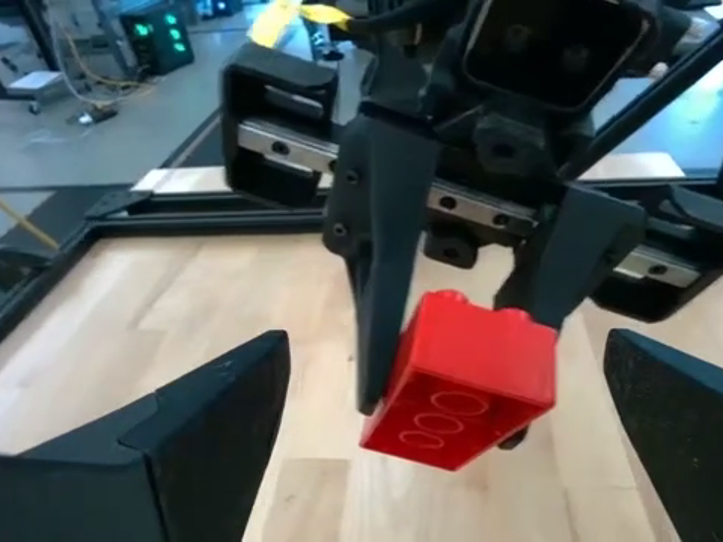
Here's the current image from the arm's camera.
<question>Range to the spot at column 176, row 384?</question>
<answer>approx. 3.2 inches</answer>
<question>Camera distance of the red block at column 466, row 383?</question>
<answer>approx. 3.9 inches</answer>
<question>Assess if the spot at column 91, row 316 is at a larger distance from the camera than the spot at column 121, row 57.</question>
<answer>nope</answer>
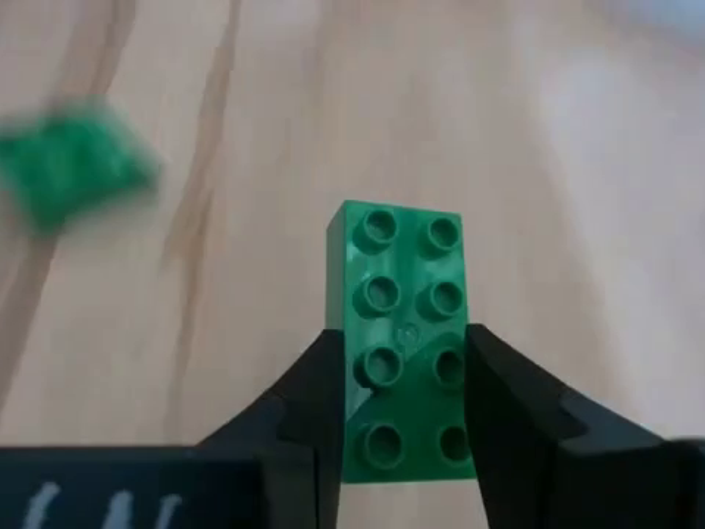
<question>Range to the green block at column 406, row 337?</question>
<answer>approx. 3.9 inches</answer>
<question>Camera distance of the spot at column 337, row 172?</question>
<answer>approx. 8.2 inches</answer>
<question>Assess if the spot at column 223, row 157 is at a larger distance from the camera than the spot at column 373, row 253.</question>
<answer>yep</answer>
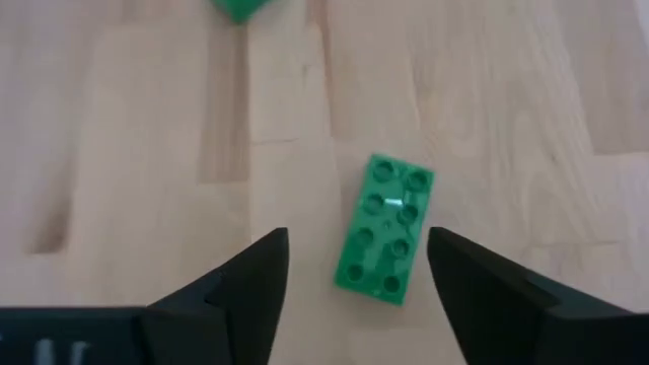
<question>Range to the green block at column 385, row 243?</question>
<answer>approx. 5.6 inches</answer>
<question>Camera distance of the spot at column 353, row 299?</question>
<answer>approx. 6.0 inches</answer>
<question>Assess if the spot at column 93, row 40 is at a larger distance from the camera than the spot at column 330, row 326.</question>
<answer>yep</answer>
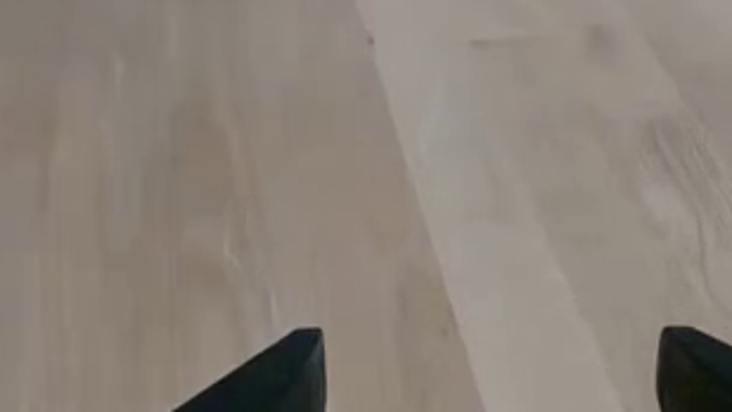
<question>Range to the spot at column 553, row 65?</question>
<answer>approx. 13.8 inches</answer>
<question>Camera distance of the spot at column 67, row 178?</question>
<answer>approx. 11.6 inches</answer>
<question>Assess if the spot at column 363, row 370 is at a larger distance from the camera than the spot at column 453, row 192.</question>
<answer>nope</answer>
